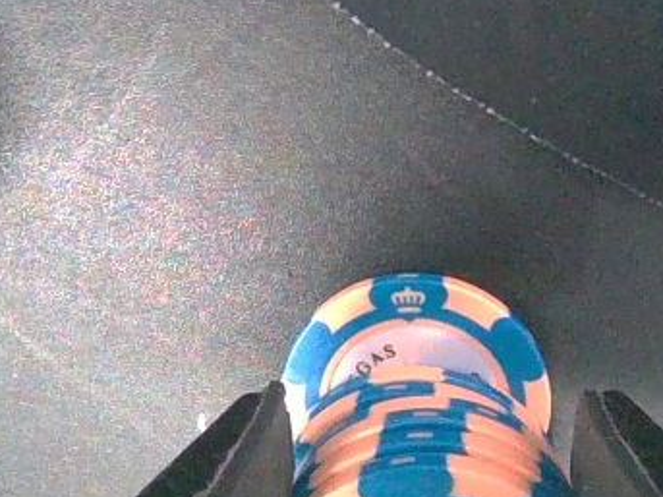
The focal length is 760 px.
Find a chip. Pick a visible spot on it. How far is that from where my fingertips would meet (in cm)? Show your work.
Where the fingertips would meet: pixel (433, 432), depth ≈ 9.6 cm
Chip: pixel (404, 320), depth ≈ 10.7 cm
Ahead = object depth − fingertip depth = 10.7 − 9.6 = 1.1 cm
Right of the fingertips ≈ -0.4 cm
Down from the fingertips ≈ -1.2 cm
Distance = √(ahead² + right² + down²) = √(1.1² + (-0.4)² + (-1.2)²) = 1.7 cm
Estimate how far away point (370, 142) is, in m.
0.105
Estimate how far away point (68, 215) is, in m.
0.111
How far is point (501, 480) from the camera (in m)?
0.085
